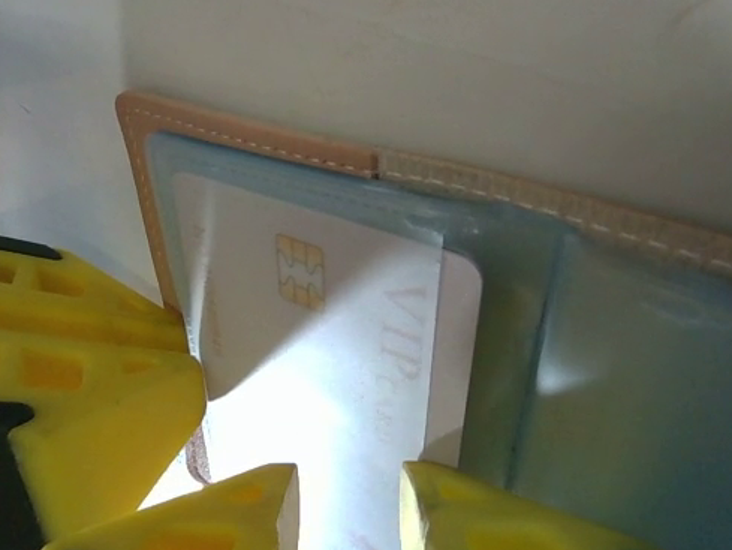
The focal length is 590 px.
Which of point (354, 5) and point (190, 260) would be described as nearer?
point (354, 5)

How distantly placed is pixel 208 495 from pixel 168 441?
0.119 ft

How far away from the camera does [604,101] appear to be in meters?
0.062

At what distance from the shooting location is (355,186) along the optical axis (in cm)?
7.9

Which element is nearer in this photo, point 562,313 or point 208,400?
point 562,313

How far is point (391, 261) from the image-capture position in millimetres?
77

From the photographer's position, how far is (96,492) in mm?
94

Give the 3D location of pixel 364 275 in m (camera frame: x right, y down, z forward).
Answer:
(0.000, 0.000, 0.080)

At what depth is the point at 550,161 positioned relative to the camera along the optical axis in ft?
0.224

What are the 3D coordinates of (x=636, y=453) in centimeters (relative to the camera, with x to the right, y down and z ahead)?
(3.3, 2.1, 7.1)

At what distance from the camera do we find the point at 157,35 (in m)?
0.099

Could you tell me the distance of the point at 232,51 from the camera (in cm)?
9.0

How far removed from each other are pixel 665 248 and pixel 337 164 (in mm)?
44

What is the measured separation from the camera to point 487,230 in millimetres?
69

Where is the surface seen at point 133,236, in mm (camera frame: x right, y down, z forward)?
(-53, -9, 132)

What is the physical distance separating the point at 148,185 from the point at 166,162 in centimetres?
1.1

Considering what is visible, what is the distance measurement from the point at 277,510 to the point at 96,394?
40 millimetres

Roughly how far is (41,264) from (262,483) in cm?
7.5

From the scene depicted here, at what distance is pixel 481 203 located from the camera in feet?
0.239

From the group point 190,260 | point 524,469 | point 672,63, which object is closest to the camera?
point 672,63

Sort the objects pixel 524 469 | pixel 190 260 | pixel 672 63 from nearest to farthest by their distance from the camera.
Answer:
1. pixel 672 63
2. pixel 524 469
3. pixel 190 260

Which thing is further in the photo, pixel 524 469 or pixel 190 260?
pixel 190 260
